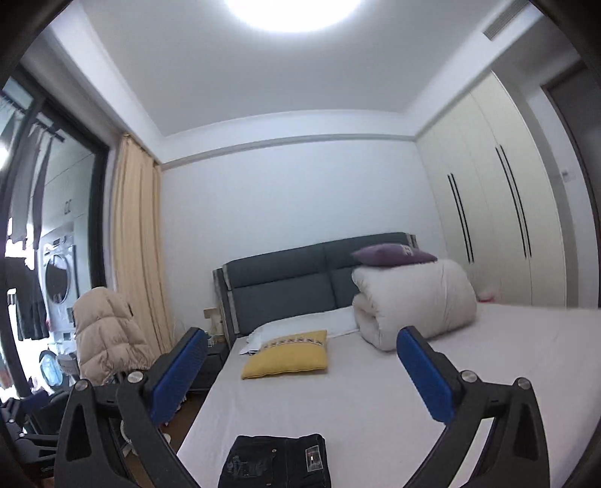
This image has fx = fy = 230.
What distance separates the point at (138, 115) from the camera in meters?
1.41 meters

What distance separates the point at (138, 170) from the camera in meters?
1.54 meters

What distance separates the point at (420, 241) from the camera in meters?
2.36 meters

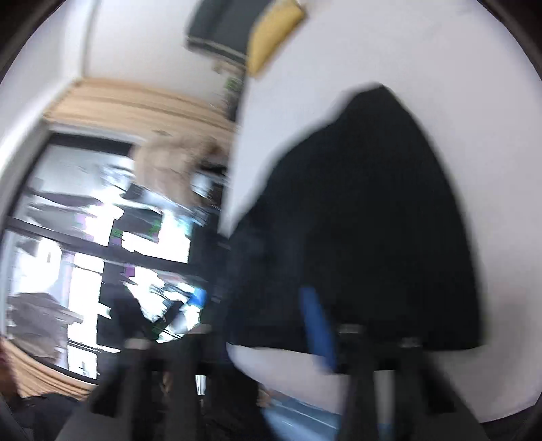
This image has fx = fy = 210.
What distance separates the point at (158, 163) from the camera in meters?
1.19 meters

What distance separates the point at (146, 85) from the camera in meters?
1.44 meters

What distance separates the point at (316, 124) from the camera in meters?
0.28 meters

